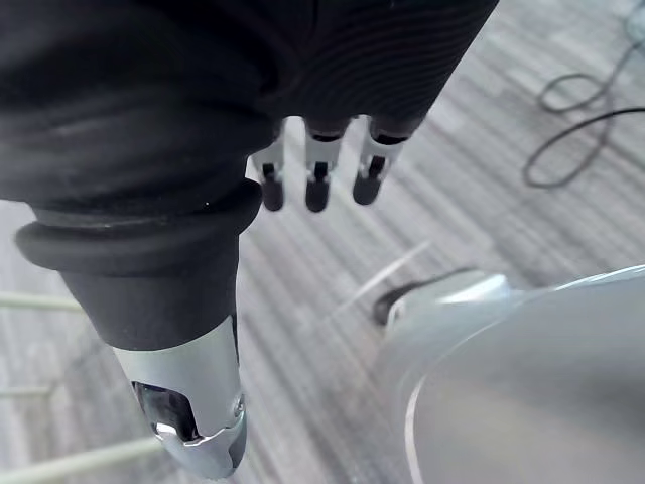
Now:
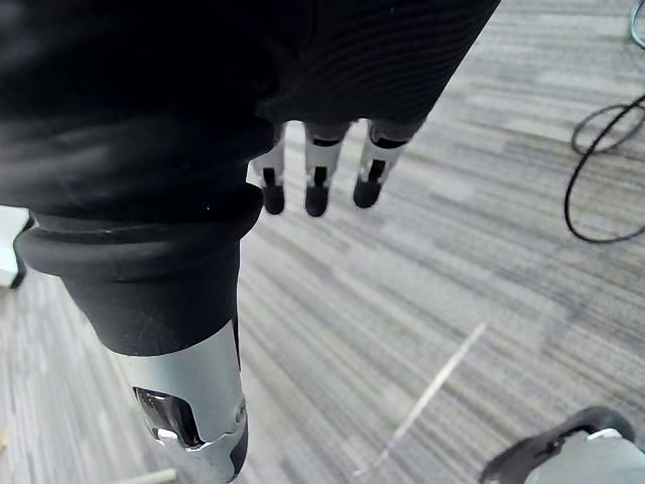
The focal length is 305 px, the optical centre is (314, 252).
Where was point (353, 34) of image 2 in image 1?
on the gripper
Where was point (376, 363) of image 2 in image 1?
[337, 254]
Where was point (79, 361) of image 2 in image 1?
hidden
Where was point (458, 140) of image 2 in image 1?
[464, 75]
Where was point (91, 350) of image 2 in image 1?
hidden
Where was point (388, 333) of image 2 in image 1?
[353, 233]
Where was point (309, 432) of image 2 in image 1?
[269, 297]
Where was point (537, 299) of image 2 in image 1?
[476, 228]
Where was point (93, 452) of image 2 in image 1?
[56, 291]
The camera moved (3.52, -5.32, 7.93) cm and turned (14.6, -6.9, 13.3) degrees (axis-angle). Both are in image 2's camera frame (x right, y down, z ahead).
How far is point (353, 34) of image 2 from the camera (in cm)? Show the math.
Same point in image 1: it moves with the camera, so can't triangulate
Depth by eye: about 6.3 cm
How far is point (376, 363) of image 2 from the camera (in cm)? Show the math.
Same point in image 1: (337, 254)
Lens distortion: small
With the camera's turn undone = (337, 254) rotated by (-14.6, 6.9, -13.3) degrees = (385, 324)
Disparity in y = 324 - 363 = -39 px
Pixels from centre = 324 - 252 = 72 px
Depth = (focal length * move down - pixels from centre * move ahead) / disparity = (305 * (-5.32) - 72 * 7.93) / (-39) = (-1622.6 - 570.96) / (-39) = -2193.56 / (-39) = 56.2 cm
